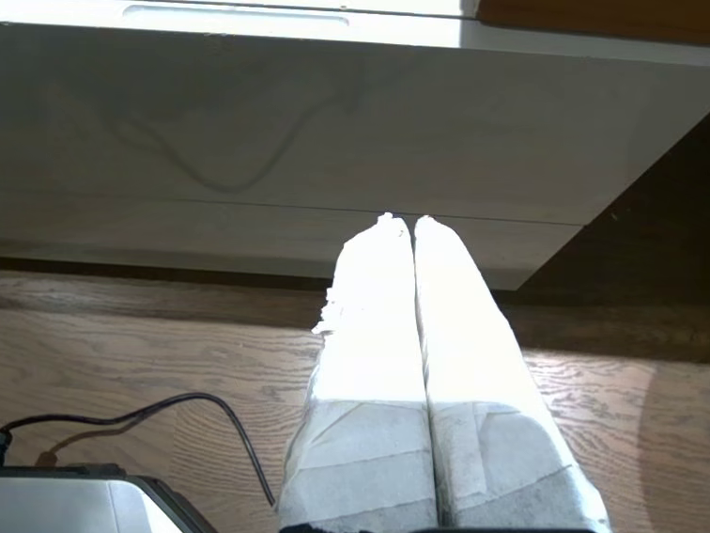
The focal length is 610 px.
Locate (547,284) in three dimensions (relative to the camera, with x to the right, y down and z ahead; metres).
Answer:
(0.277, 0.026, 0.870)

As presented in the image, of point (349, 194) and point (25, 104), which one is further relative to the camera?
point (349, 194)

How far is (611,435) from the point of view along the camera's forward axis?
32.02 inches

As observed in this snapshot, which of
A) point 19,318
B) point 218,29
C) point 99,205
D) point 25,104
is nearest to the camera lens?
point 218,29

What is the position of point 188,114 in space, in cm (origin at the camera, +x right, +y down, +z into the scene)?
(-11.0, -10.1, 40.2)

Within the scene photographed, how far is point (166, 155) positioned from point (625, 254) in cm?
68.5

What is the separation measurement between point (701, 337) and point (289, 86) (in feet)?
2.47

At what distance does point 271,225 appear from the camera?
1.965 ft

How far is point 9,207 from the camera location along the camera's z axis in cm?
59.9

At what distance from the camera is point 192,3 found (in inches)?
12.73

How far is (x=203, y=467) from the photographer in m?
0.81

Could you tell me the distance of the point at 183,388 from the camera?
0.84 metres

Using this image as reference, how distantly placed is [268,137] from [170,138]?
7.3cm

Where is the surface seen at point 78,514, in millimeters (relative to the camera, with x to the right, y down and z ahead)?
(-261, 234, 563)

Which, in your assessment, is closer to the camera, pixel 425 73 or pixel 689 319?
pixel 425 73

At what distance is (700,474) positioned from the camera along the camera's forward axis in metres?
0.80

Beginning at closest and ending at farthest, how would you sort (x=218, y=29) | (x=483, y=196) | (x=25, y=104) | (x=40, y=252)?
(x=218, y=29)
(x=25, y=104)
(x=483, y=196)
(x=40, y=252)

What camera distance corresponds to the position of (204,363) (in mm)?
851

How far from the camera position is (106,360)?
852mm

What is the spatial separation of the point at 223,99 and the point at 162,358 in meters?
0.56

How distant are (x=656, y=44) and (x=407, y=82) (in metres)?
0.13

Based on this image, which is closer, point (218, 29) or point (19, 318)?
point (218, 29)
